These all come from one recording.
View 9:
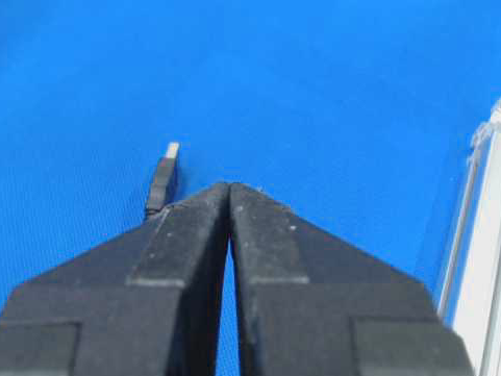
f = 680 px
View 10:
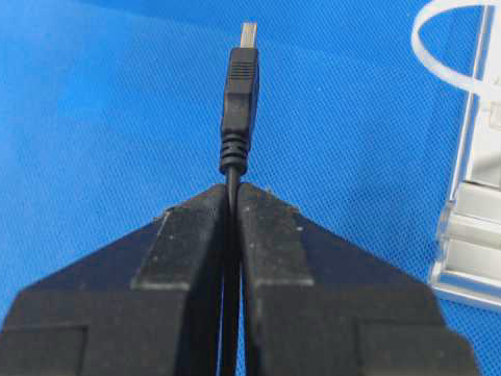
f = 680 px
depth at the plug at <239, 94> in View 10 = 16 cm
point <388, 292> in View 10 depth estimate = 8 cm
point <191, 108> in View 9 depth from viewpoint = 32 cm
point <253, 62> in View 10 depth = 17 cm
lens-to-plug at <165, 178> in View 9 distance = 27 cm
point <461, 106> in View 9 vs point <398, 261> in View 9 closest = point <398, 261> in View 9
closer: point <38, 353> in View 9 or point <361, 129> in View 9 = point <38, 353> in View 9
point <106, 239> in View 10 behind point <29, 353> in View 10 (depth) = 17 cm
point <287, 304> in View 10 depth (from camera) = 8 cm
